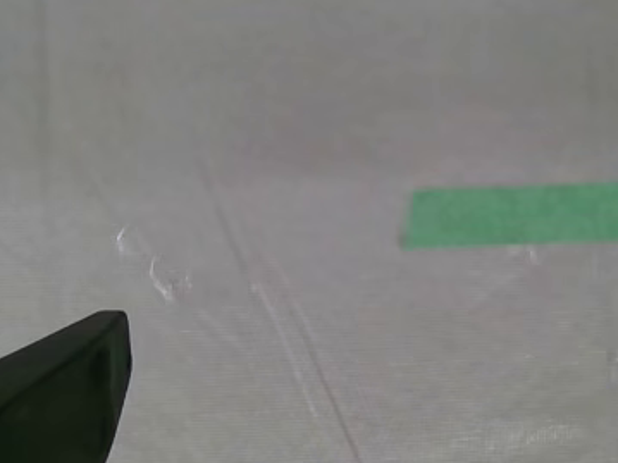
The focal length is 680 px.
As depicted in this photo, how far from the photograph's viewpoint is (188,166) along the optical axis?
0.704ft

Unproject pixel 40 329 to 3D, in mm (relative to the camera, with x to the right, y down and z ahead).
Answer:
(-83, 30, 210)

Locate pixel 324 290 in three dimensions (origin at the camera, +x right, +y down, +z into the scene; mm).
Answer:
(5, 19, 214)

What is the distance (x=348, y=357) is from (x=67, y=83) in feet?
0.407

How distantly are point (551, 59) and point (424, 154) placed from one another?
5.3 centimetres

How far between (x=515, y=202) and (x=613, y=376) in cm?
6.4

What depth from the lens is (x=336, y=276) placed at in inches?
8.43

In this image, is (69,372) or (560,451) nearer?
(69,372)

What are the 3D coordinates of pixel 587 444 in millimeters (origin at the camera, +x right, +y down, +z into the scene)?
(89, 68, 213)

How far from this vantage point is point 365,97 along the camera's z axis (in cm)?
21.8

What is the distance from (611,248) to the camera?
0.218 metres

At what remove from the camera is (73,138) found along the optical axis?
21.4 cm

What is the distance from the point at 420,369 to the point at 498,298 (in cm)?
3.4

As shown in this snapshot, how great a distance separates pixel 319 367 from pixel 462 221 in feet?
0.214

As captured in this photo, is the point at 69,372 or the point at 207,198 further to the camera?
the point at 207,198

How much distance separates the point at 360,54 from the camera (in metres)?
0.218

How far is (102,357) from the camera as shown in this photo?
0.313 ft

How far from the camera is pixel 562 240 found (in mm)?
217

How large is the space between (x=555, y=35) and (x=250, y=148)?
0.107 m

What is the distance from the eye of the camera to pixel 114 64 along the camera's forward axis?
0.215 m

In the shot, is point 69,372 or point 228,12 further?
point 228,12
